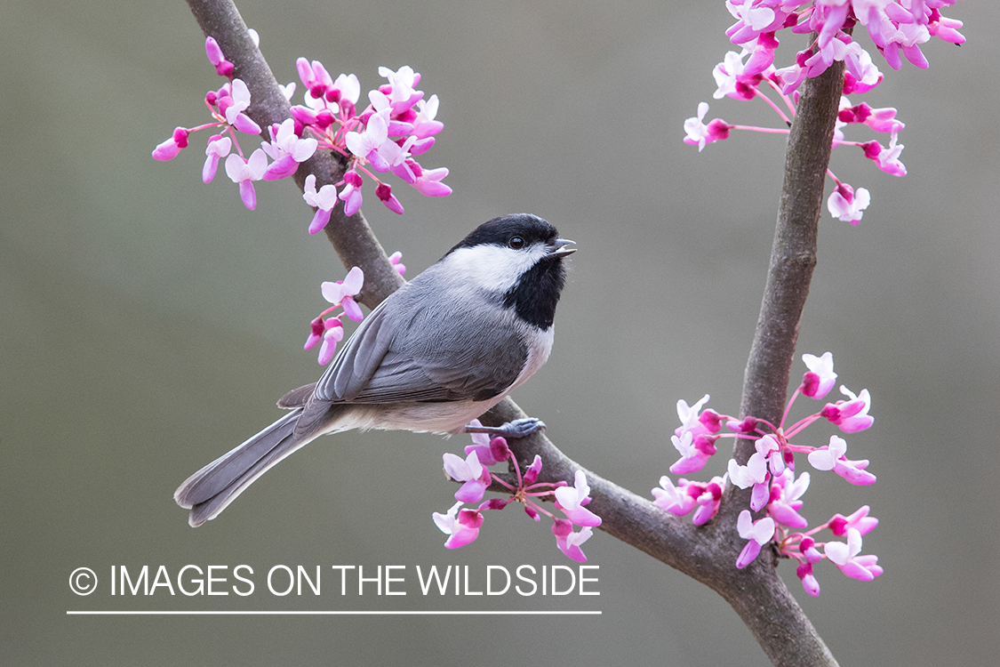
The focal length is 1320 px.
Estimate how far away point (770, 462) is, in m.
0.277
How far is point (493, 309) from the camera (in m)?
0.326
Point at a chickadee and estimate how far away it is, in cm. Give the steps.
Position in the image: (420, 355)
Opposite edges: (189, 517), (573, 250)
Apparent size = √((573 - 189)² + (517 - 250)²) = 468 px
True size ≈ 11.4 cm
Distance = focal length × true size / apparent size = 1320 × 11.4 / 468 = 32.2 cm
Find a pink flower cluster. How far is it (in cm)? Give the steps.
Position in the image: (321, 129)
Opposite edges: (175, 129), (433, 141)
Apparent size = √((433 - 175)² + (141 - 129)²) = 258 px
True size ≈ 5.7 cm
Distance = focal length × true size / apparent size = 1320 × 5.7 / 258 = 29.2 cm
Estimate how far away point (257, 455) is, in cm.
31.1
